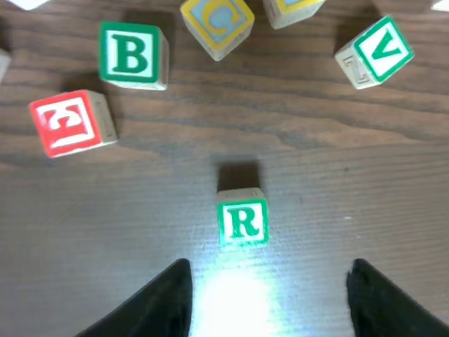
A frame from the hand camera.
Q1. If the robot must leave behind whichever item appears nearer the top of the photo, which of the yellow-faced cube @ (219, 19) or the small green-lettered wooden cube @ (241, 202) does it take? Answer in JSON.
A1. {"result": "the small green-lettered wooden cube"}

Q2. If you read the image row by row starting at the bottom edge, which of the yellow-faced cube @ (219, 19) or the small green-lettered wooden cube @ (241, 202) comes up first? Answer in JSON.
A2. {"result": "the small green-lettered wooden cube"}

